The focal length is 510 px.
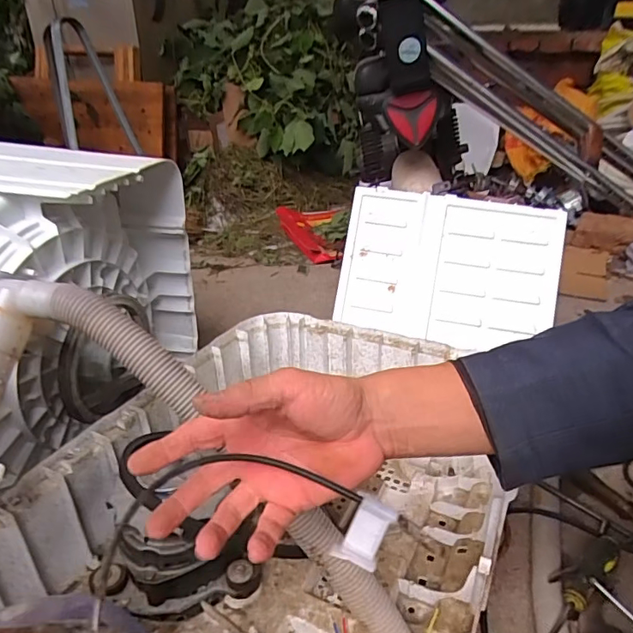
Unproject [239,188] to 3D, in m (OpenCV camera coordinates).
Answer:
(-0.247, -0.413, 1.640)

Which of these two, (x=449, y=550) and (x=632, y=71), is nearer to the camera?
(x=449, y=550)

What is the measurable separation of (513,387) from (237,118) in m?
1.50

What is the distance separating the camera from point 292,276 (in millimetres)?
1383

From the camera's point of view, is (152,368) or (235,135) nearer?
(152,368)

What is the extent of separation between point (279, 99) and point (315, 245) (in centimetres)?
51.8

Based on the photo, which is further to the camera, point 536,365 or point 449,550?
point 449,550

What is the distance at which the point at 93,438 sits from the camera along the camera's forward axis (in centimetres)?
55.5

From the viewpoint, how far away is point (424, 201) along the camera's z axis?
2.842ft

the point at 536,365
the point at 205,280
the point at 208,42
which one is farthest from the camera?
the point at 208,42

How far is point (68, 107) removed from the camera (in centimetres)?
134.0

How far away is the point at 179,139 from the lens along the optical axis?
1.63m

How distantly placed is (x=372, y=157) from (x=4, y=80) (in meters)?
1.18

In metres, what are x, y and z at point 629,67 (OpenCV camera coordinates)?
(1.091, -0.870, 1.776)

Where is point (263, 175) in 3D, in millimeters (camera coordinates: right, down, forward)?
(-173, -463, 1671)

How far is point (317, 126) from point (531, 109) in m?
0.92

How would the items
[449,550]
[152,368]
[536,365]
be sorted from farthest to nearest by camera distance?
[449,550] → [152,368] → [536,365]

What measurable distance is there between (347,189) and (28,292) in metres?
1.49

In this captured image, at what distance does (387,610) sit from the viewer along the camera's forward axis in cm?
43.7

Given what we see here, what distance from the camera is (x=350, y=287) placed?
2.840ft

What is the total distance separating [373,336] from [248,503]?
1.383 ft

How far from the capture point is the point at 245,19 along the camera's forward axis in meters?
1.61

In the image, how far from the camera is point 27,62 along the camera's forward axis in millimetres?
1704
